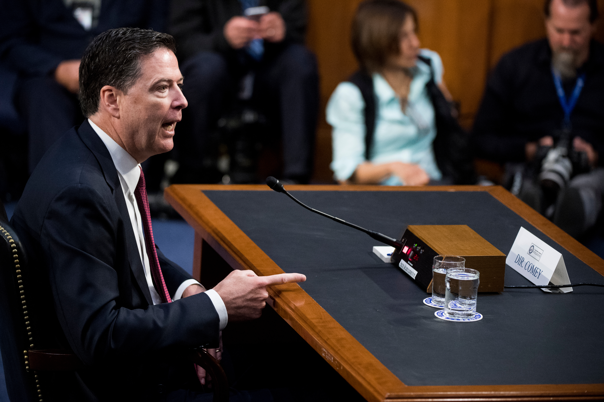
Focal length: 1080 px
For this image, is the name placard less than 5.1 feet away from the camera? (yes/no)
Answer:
No
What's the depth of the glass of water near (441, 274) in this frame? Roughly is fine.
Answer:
~6 feet
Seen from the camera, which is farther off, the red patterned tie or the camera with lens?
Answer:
The camera with lens
